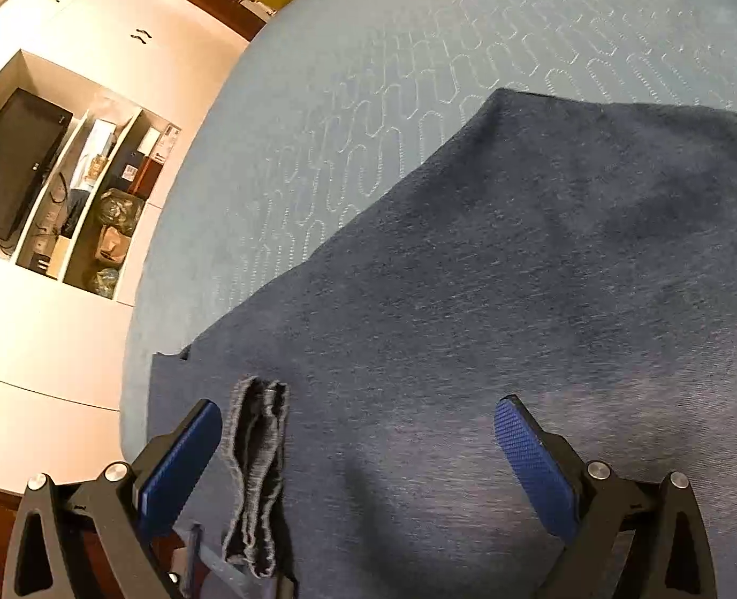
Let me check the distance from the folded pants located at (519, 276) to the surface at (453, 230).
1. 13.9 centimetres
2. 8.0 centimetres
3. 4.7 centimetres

3.

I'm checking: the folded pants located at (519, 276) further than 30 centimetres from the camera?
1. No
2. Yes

1.

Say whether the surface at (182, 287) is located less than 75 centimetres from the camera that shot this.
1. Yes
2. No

1.

